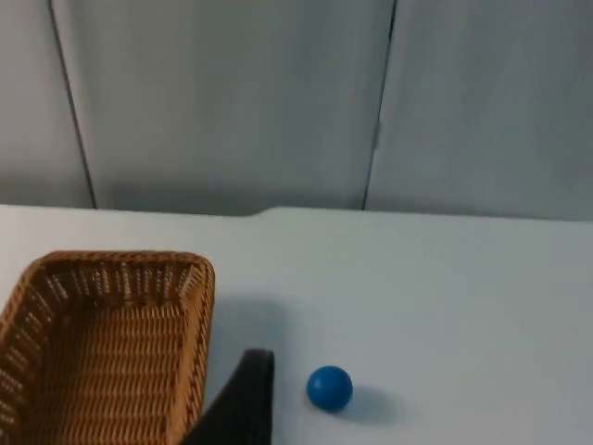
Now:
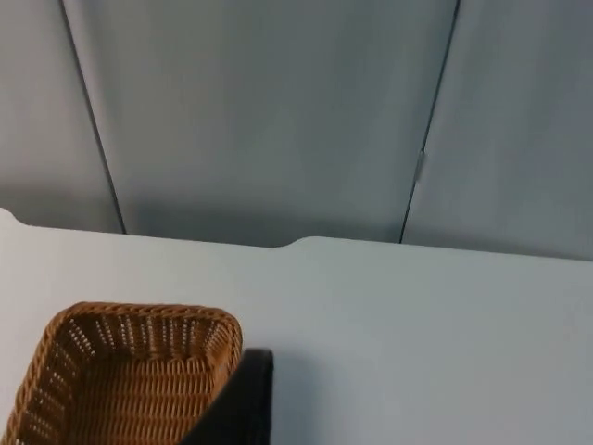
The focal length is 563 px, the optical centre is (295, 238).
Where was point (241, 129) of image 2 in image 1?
[209, 100]
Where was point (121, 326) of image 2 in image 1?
[96, 274]
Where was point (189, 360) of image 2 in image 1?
[163, 306]
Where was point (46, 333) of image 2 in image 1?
[24, 275]
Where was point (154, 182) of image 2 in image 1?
[126, 160]
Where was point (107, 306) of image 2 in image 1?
[83, 253]
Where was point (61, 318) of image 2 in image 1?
[38, 264]
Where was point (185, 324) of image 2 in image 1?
[159, 270]
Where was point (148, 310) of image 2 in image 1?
[123, 255]
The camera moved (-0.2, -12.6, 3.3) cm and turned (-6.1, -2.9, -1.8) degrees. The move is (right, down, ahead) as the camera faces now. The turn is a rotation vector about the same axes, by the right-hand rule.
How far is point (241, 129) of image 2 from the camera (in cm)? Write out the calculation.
Match in image 1: (209, 100)
Lens distortion: small
With the camera's turn undone = (209, 100) rotated by (6.1, 2.9, 1.8) degrees = (241, 33)
Parallax in y = 33 - 129 = -96 px
Pixels from centre = 33 - 238 = -205 px
Depth = (focal length * move down - pixels from centre * move ahead) / parallax = (563 * (-12.6) - (-205) * 3.3) / (-96) = (-7093.8 - (-676.5)) / (-96) = -6417.3 / (-96) = 66.8 cm
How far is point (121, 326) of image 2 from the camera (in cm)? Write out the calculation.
Match in image 1: (96, 274)
Lens distortion: small
With the camera's turn undone = (96, 274) rotated by (6.1, 2.9, 1.8) degrees = (128, 208)
Parallax in y = 208 - 326 = -118 px
Pixels from centre = 208 - 238 = -30 px
Depth = (focal length * move down - pixels from centre * move ahead) / parallax = (563 * (-12.6) - (-30) * 3.3) / (-118) = (-7093.8 - (-99)) / (-118) = -6994.8 / (-118) = 59.3 cm
